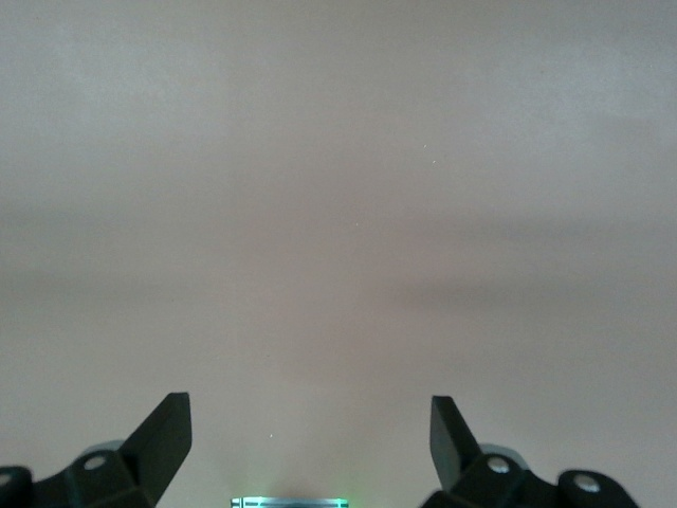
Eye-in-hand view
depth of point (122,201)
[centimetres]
Approximately 52.9 cm.

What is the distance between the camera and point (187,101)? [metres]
Close to 0.496 m.

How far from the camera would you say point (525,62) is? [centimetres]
Depth: 49.1 cm.

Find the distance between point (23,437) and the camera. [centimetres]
Looks like 63.1 cm.

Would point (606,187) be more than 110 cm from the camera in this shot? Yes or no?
no

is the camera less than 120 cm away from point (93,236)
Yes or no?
yes

